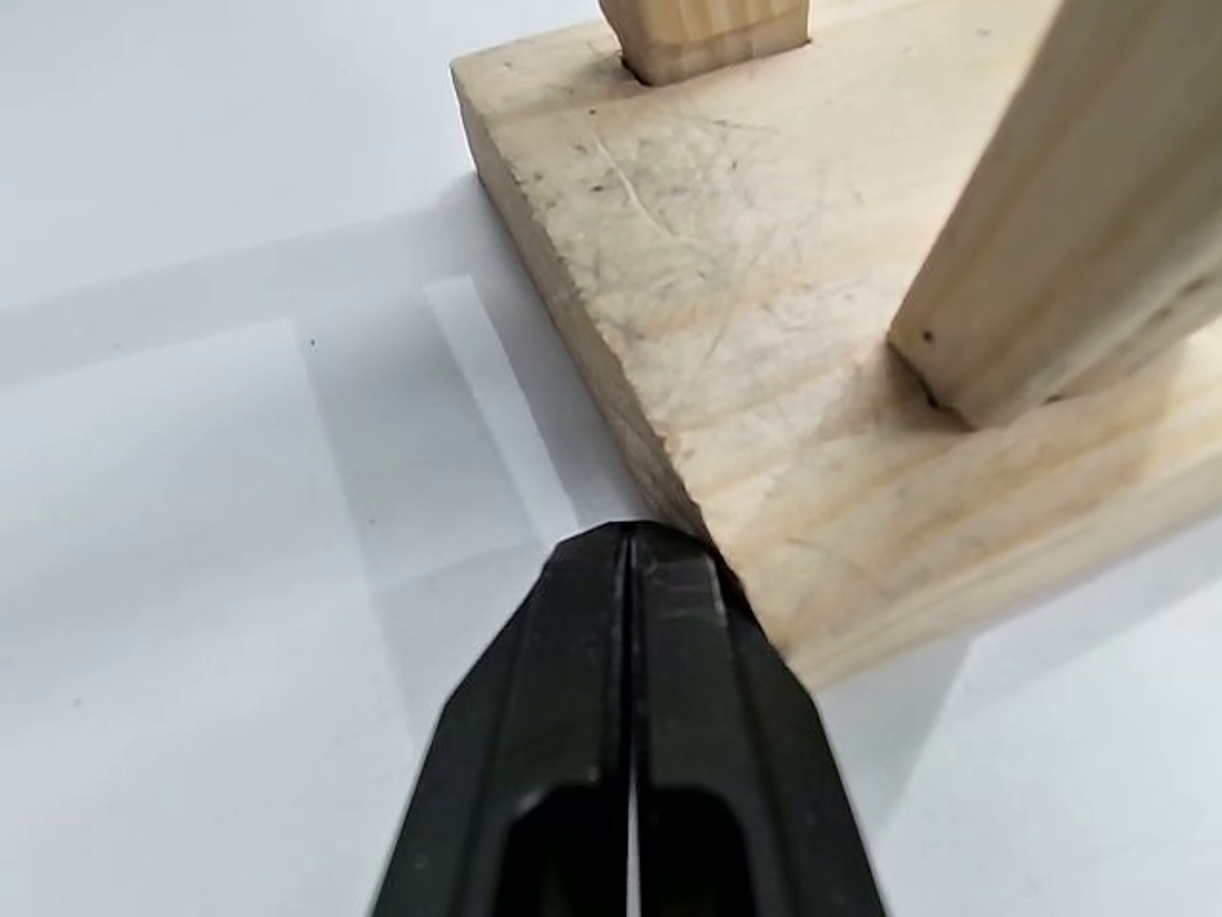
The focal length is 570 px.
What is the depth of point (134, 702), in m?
0.10
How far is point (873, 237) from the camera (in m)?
0.10
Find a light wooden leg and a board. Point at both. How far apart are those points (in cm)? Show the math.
Light wooden leg: at (676, 39), depth: about 12.4 cm
Board: at (722, 230), depth: about 10.4 cm
Offset across the image: about 5.1 cm
Depth offset = 12.4 - 10.4 = 2.0 cm
Total distance = sqrt(offset across the image^2 + depth offset^2) = sqrt(5.1^2 + 2.0^2) = 5.5 cm
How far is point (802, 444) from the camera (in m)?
0.08
